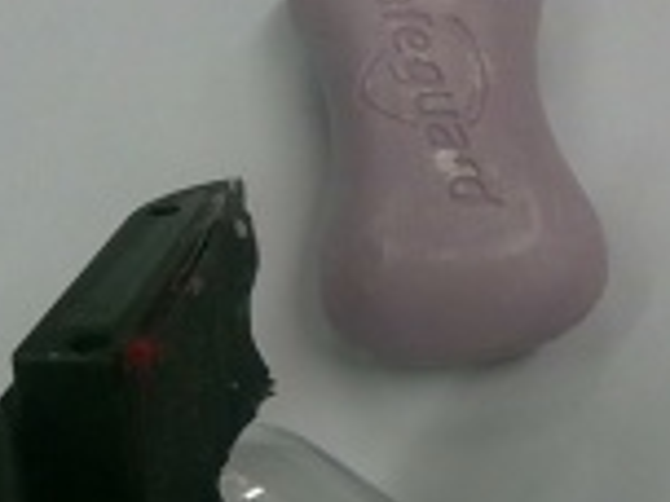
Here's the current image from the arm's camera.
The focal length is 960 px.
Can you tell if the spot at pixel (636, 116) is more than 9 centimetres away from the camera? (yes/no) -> yes
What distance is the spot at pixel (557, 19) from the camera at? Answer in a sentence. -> The distance from the camera to the spot at pixel (557, 19) comes out to 20.2 centimetres.
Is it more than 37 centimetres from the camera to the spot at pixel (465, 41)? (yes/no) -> no
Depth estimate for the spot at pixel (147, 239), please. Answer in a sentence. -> Measured from the camera, the spot at pixel (147, 239) is 9.2 centimetres away.
